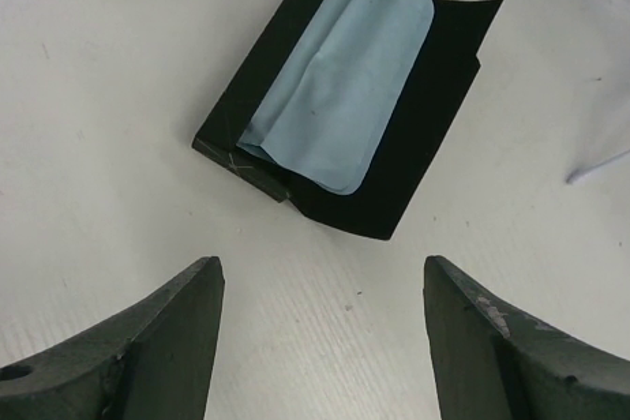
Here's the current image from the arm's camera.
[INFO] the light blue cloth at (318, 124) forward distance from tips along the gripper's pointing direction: 12 cm
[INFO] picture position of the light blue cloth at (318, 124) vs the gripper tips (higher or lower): higher
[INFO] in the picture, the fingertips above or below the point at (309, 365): above
